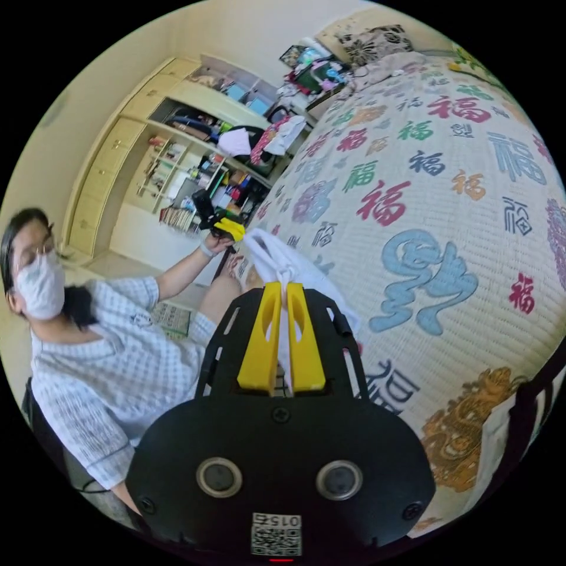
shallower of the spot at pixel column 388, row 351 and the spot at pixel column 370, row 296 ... spot at pixel column 388, row 351
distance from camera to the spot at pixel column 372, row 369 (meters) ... 0.24
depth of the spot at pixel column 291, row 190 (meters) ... 0.74
